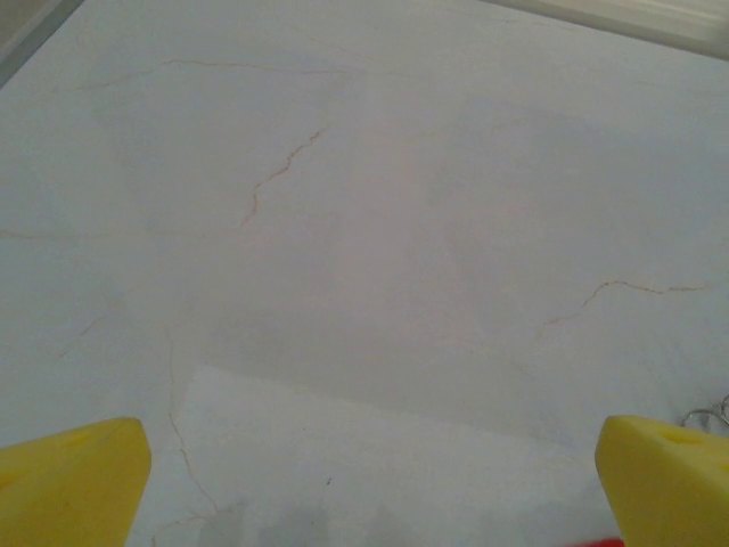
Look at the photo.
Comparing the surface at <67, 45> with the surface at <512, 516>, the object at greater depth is the surface at <67, 45>.
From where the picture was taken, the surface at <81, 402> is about 19.9 centimeters away.
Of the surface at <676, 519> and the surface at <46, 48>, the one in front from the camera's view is the surface at <676, 519>.
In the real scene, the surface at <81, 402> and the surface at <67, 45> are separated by 26.0 centimeters, point to point.
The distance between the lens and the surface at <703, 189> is 33.0 centimeters.
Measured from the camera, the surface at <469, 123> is 32.9 centimeters away.
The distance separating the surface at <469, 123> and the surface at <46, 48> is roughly 30.3 centimeters.
